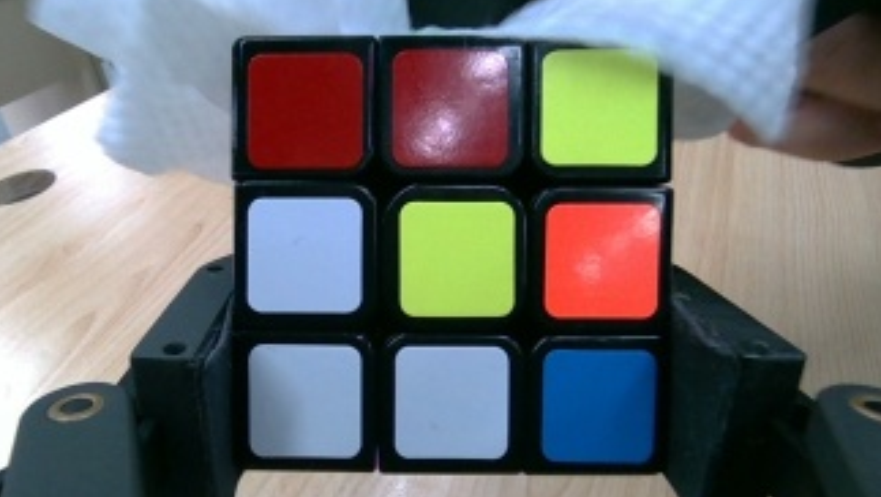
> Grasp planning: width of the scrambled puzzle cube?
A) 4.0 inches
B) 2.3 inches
B) 2.3 inches
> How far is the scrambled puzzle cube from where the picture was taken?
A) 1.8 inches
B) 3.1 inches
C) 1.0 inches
B) 3.1 inches
